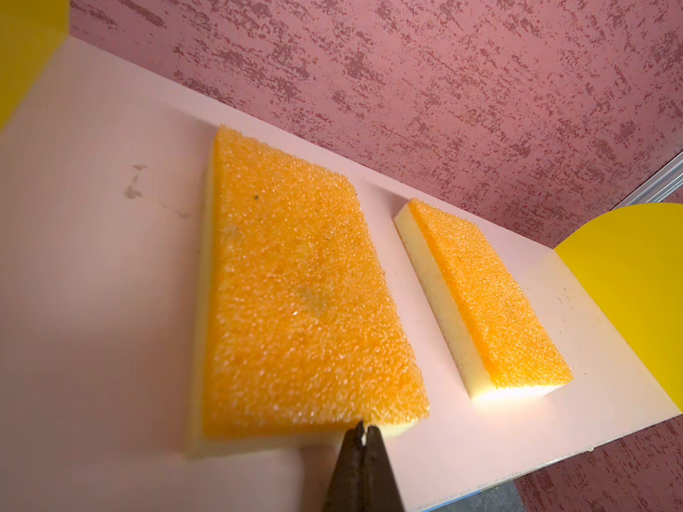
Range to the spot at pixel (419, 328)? 6.3 inches.
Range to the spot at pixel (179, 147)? 6.0 inches.
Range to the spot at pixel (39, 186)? 4.2 inches.
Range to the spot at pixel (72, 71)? 5.8 inches.
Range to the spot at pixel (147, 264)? 4.3 inches.
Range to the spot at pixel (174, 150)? 5.9 inches.
